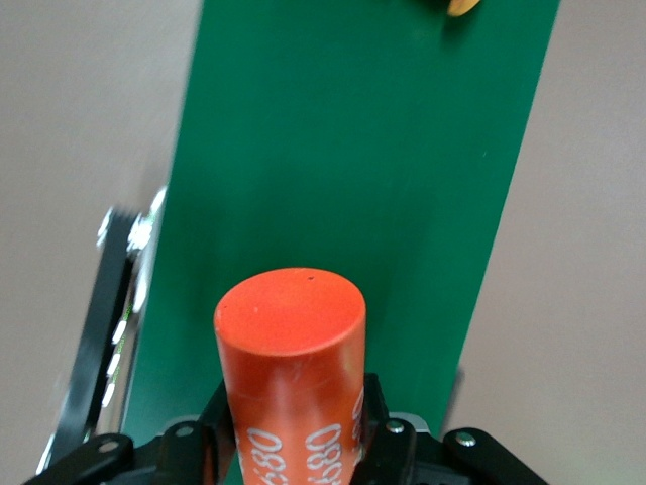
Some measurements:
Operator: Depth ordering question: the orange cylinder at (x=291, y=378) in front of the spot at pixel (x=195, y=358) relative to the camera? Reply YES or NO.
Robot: YES
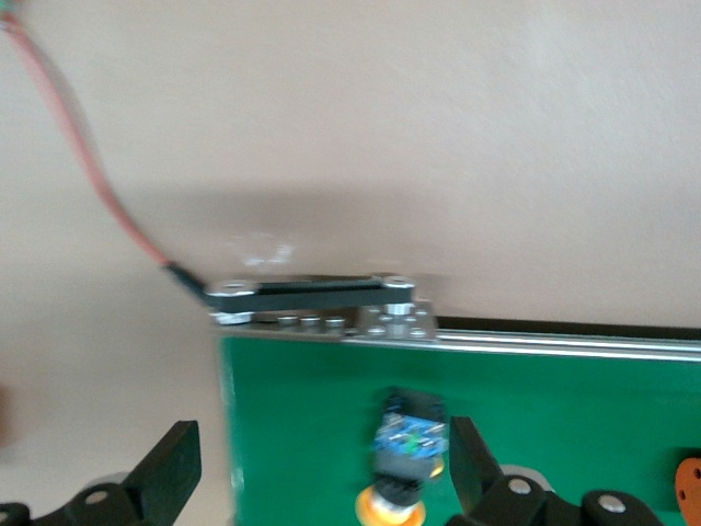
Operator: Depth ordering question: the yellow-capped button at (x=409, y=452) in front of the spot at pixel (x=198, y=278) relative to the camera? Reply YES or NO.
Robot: YES
